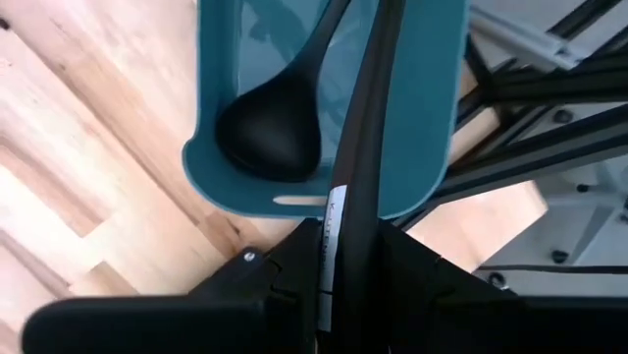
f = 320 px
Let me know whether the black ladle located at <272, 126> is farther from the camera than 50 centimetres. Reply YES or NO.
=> NO.
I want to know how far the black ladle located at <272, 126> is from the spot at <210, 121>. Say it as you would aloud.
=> Five centimetres.
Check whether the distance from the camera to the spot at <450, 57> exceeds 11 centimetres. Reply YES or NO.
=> YES.
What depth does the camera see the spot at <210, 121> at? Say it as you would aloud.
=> Twenty-six centimetres.
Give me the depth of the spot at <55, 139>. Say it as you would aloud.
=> Thirty centimetres.
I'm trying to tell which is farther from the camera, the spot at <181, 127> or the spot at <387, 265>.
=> The spot at <181, 127>.
